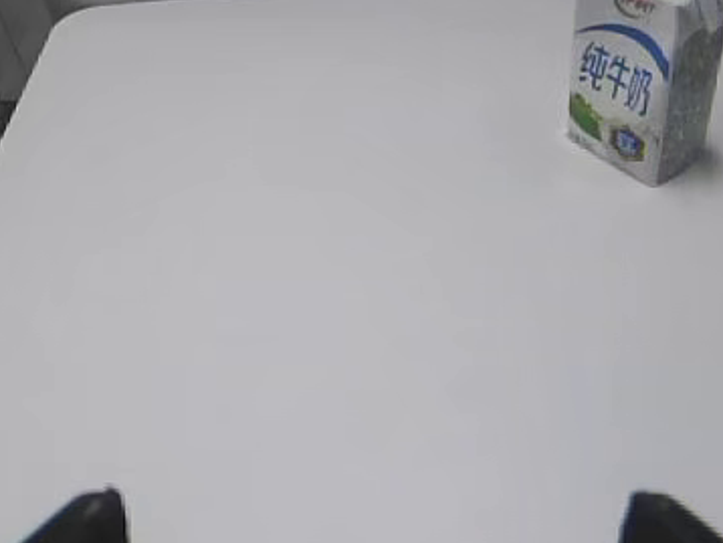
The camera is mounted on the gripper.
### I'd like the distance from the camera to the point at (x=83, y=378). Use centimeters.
45

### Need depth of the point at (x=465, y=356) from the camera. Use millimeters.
434

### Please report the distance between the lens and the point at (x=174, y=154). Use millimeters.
557

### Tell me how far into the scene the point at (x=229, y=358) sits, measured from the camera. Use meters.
0.45

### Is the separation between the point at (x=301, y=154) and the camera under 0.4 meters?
Nope

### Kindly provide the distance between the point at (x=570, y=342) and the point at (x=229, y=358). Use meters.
0.15

